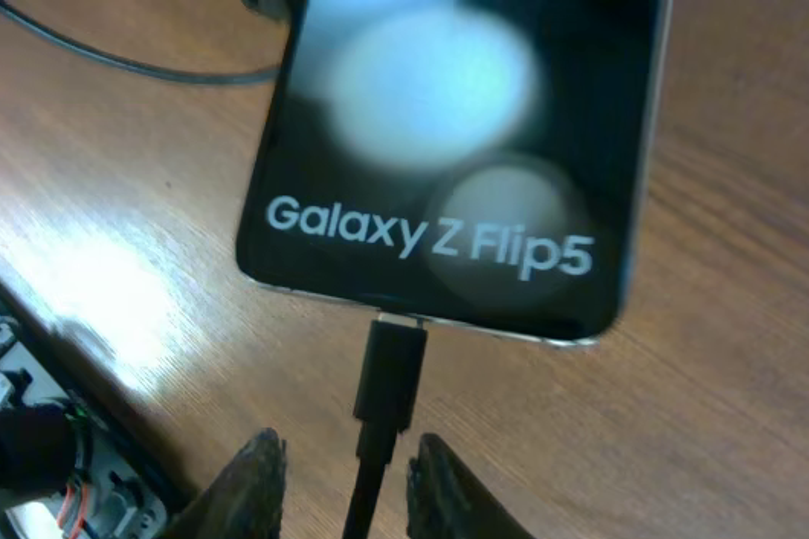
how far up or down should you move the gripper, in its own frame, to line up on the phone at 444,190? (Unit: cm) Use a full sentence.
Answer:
The gripper's vertical error to the phone at 444,190, expressed in its own frame, is 4.8 cm up.
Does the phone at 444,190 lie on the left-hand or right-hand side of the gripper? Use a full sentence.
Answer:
Relative to the gripper, the phone at 444,190 is on the right.
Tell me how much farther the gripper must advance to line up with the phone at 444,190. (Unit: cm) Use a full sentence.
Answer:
Along the tool axis, the phone at 444,190 sits beyond the tool tip by 1.5 cm.
